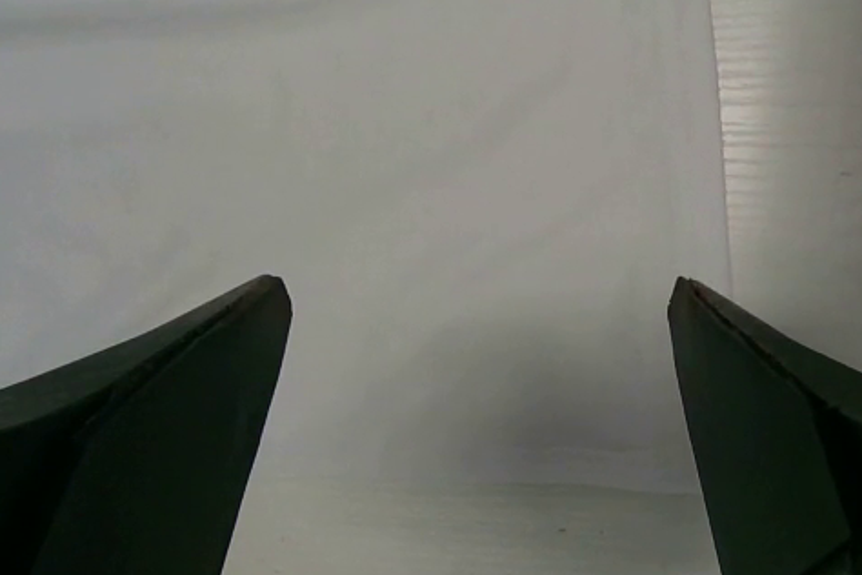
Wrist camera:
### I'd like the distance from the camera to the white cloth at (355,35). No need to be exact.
268 mm

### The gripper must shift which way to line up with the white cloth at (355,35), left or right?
left

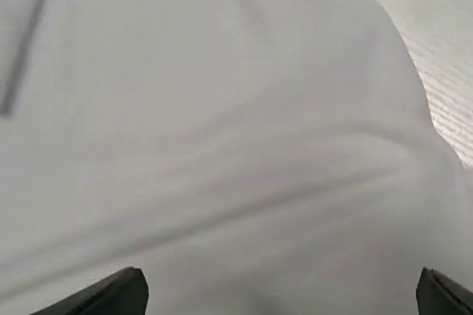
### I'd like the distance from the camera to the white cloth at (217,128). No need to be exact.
247 mm

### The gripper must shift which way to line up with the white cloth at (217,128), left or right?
left

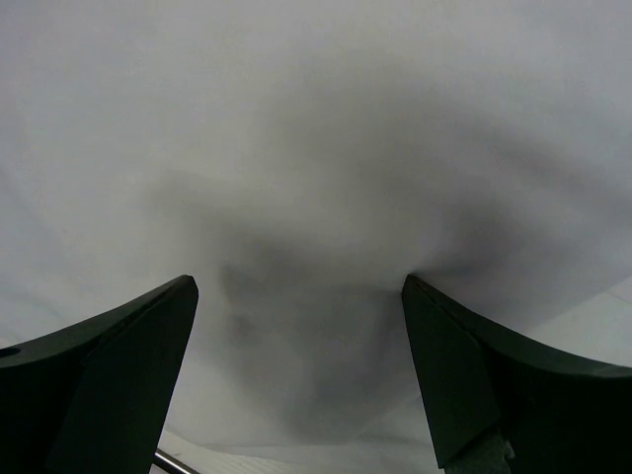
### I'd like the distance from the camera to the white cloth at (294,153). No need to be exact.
143 mm

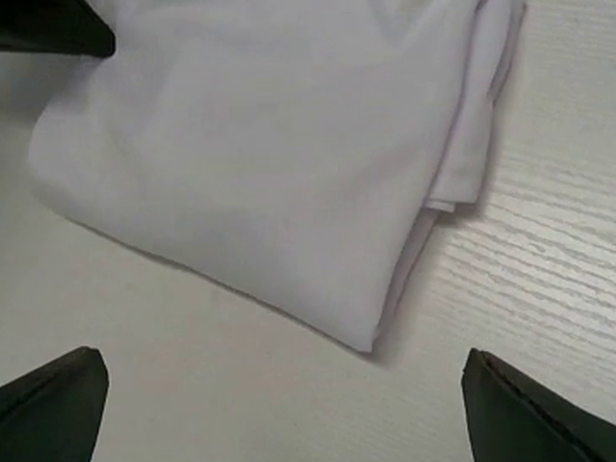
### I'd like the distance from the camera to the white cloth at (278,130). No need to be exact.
330 mm

